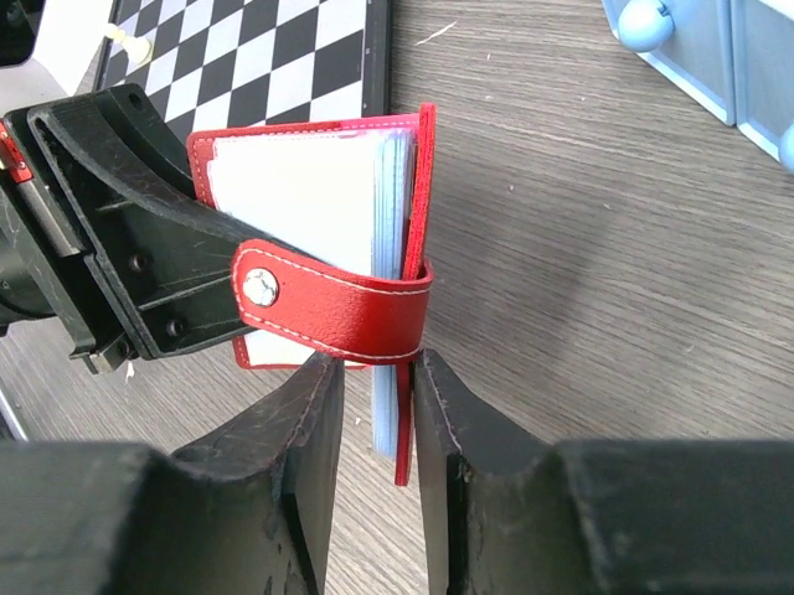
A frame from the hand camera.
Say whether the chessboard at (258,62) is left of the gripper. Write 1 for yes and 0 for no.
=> 1
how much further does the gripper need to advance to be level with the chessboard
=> The forward offset of the chessboard from the gripper's fingertips along the approach axis is 25.7 cm.
